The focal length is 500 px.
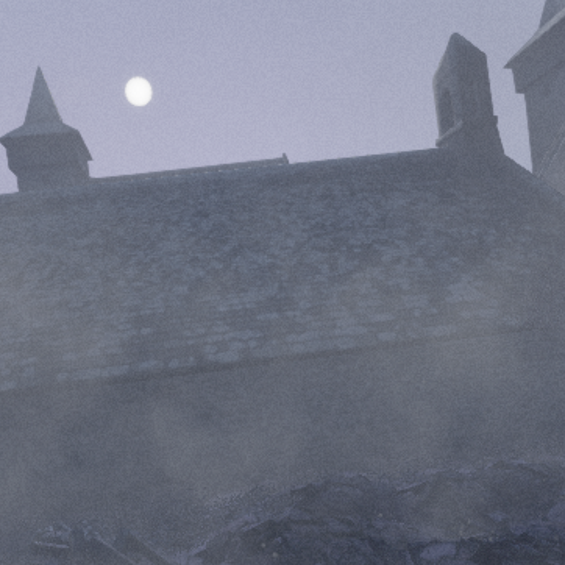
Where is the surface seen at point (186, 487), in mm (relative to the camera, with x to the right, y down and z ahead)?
(-2167, 4606, 10658)

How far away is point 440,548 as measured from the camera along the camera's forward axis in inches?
258

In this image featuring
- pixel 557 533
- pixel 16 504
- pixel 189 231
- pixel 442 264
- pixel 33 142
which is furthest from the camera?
pixel 33 142

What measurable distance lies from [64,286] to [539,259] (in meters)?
12.3

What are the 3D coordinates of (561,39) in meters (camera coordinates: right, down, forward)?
(12.53, -10.96, 25.49)

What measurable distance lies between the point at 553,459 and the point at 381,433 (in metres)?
3.35

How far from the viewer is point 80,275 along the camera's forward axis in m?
13.2

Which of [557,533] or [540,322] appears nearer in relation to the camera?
[557,533]

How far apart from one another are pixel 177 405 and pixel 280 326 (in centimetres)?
302

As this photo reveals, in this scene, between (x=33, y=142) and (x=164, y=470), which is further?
(x=33, y=142)

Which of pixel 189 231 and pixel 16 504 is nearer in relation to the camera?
pixel 16 504

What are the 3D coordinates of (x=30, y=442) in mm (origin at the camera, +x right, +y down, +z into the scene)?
(-5526, 3511, 10128)

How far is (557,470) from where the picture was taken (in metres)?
8.61

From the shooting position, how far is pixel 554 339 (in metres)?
12.5

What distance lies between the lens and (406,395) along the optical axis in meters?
11.8

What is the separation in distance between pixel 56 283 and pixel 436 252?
34.1 feet

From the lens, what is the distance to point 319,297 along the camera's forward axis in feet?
41.9

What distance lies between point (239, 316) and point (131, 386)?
10.1 ft

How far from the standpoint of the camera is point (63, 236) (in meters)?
14.8

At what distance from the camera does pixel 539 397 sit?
12.3 metres

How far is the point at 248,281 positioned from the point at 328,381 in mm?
3437

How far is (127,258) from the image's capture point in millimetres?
13856

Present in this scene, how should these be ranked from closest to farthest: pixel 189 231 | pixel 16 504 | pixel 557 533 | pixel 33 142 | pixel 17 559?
1. pixel 557 533
2. pixel 17 559
3. pixel 16 504
4. pixel 189 231
5. pixel 33 142
